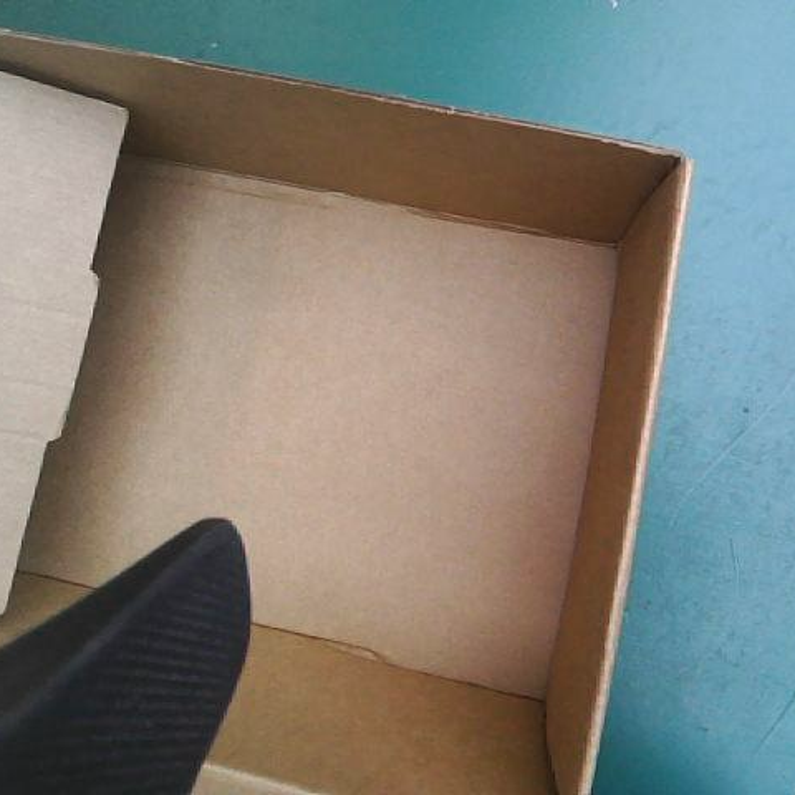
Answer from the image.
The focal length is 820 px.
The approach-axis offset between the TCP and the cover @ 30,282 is 15.8 cm.
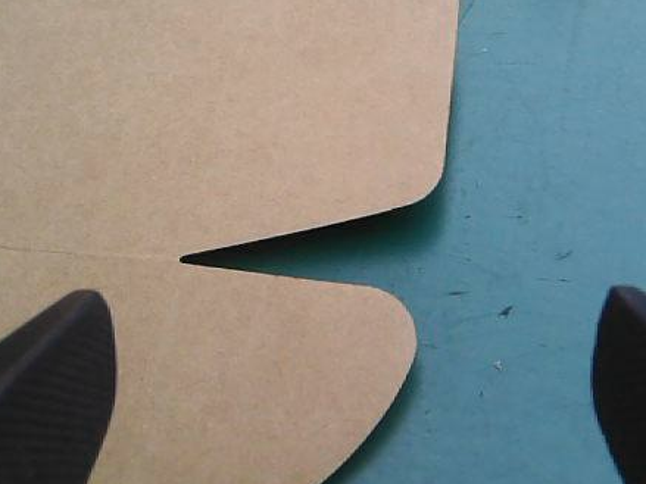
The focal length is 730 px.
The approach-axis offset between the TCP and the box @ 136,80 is 23.9 cm.
